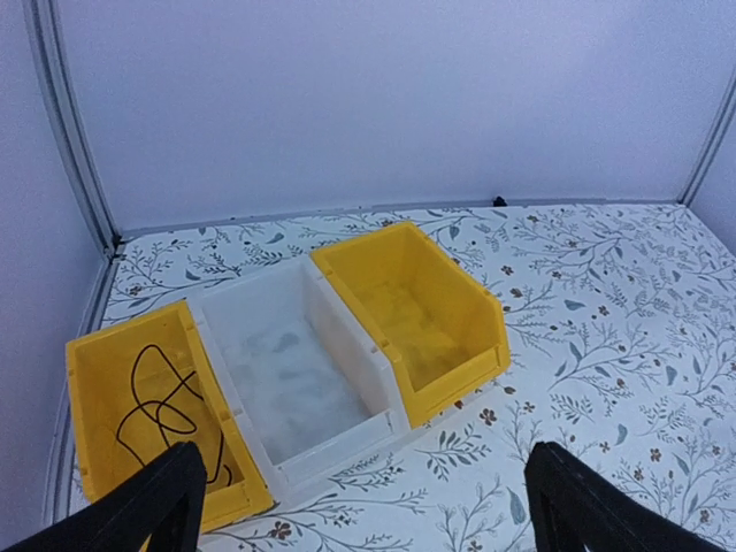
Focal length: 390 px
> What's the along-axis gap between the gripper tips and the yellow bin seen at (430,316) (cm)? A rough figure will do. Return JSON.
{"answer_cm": 29}
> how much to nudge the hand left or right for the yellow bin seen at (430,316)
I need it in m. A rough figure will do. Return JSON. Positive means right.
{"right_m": 0.07}
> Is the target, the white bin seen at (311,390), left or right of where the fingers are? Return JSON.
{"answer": "left"}
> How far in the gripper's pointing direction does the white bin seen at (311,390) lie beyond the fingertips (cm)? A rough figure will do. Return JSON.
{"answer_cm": 20}
